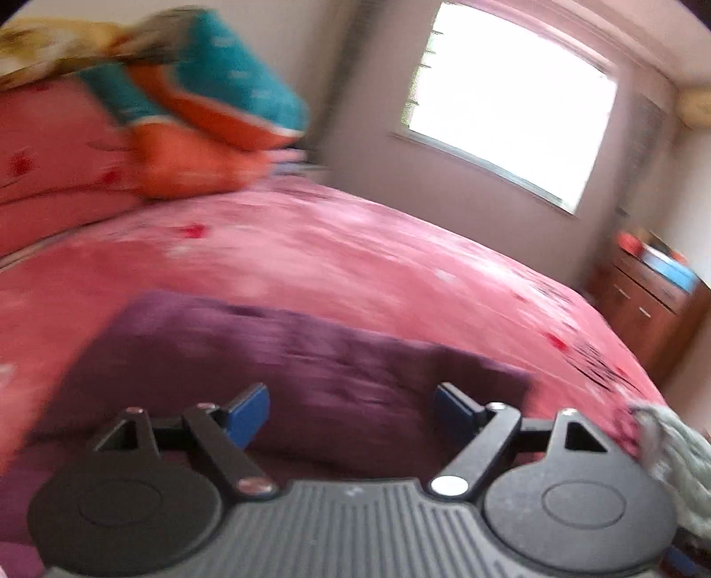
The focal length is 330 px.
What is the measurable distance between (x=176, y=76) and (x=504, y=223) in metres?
2.194

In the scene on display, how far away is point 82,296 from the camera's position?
0.349 meters

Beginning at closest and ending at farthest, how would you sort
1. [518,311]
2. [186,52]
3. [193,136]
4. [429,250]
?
1. [186,52]
2. [193,136]
3. [518,311]
4. [429,250]

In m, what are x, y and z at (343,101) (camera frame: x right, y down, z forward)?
(-0.074, -1.576, 2.137)

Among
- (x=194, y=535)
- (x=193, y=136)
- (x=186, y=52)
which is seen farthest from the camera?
(x=193, y=136)

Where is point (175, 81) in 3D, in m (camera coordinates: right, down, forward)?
(-0.351, -0.455, 0.466)

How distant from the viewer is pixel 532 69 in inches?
65.14

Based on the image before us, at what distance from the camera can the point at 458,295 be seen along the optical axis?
70.8cm

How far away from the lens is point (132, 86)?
1.539 ft

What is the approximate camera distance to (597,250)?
191.3cm

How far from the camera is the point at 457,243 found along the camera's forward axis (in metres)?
1.197

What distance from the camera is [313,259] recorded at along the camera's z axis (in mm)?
640

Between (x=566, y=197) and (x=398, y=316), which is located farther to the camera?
(x=566, y=197)

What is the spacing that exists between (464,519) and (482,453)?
26 mm

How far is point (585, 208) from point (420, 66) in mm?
1563

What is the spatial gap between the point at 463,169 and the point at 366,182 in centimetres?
71.2

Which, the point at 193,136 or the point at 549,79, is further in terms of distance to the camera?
the point at 549,79

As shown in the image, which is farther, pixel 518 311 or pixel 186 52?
pixel 518 311

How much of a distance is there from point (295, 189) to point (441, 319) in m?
0.861

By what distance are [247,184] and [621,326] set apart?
6.604 ft

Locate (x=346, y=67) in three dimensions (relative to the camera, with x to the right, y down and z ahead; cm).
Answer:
(-5.1, -184.5, 201.4)

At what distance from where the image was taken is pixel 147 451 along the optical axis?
6.4 cm

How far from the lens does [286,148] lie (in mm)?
1326
